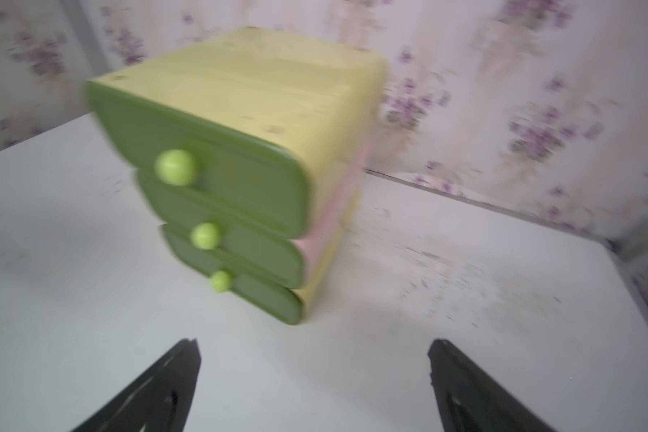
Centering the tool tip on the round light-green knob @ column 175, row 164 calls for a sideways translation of 3.7 inches to the left.
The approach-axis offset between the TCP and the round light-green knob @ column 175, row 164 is 4.0 inches.
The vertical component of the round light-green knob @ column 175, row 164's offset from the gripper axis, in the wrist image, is 1.6 inches up.
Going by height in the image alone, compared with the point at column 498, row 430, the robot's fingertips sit higher.
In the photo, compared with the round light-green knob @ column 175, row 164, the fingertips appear lower.
